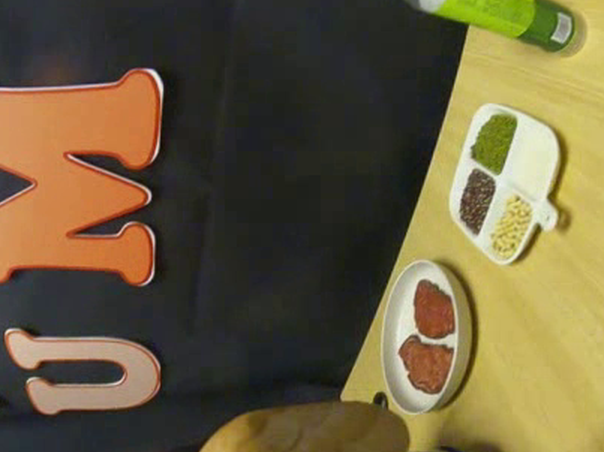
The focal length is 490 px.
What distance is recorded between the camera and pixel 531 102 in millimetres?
442

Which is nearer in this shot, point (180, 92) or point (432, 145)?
point (180, 92)

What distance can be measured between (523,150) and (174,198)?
46.0 centimetres

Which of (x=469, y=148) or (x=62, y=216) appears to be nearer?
(x=469, y=148)

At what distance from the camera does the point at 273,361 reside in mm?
869

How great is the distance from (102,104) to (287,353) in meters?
0.588

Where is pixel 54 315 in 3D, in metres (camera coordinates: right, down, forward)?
(-0.417, 0.160, 0.726)

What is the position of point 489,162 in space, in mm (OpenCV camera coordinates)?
(203, -85, 494)

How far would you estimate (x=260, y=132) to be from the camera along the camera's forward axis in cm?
64.1

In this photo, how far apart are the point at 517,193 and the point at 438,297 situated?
19.4cm

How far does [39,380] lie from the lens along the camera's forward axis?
2.576 feet

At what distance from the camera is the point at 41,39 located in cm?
51.6

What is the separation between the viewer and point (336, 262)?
77.3 centimetres

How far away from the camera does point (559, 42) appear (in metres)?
0.352

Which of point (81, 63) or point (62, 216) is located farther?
point (62, 216)

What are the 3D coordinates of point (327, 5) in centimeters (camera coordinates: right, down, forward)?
(4.3, -32.3, 55.9)

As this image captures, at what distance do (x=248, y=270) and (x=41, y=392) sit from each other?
1.704 ft

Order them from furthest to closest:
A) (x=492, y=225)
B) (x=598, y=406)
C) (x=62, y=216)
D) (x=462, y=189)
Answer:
(x=62, y=216), (x=462, y=189), (x=492, y=225), (x=598, y=406)

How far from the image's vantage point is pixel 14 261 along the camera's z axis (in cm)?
66.3

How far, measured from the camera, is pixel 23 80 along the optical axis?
53.6 cm

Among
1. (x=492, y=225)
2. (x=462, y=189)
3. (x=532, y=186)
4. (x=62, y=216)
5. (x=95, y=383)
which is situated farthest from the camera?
(x=95, y=383)

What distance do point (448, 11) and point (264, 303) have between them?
0.597 metres

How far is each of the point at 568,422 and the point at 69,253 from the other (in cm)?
69.4
